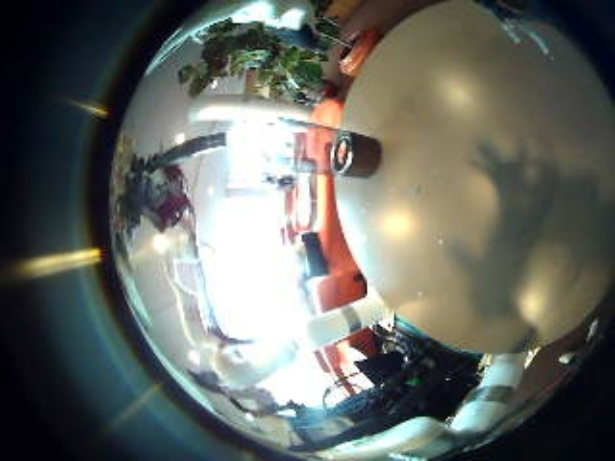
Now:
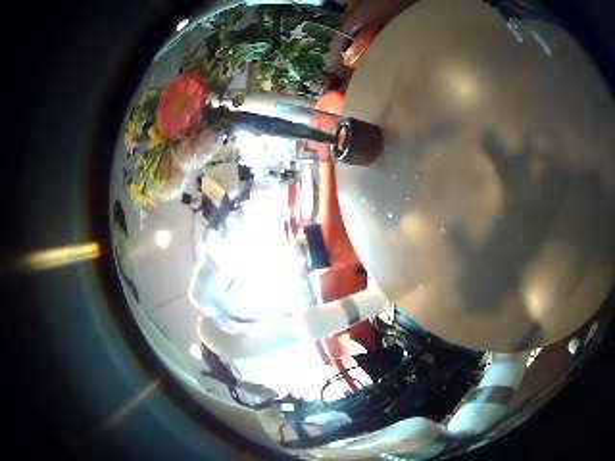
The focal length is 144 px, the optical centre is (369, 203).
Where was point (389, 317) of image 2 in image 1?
[388, 324]
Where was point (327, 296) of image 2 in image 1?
[326, 304]
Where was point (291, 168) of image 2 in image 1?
[288, 174]
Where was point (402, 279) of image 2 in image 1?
[403, 290]
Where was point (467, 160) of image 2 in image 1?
[465, 172]
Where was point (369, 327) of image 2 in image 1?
[369, 334]
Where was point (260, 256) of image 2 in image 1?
[257, 263]
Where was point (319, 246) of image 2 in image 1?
[318, 254]
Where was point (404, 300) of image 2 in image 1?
[404, 308]
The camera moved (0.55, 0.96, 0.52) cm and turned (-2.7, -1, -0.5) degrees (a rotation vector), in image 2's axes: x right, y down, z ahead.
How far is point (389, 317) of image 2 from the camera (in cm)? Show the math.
Same point in image 1: (388, 324)
Lens distortion: too large to triangulate
Depth by eye ≈ 42.4 cm
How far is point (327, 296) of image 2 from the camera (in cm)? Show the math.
Same point in image 1: (326, 304)
Lens distortion: too large to triangulate
Depth by eye ≈ 135.5 cm
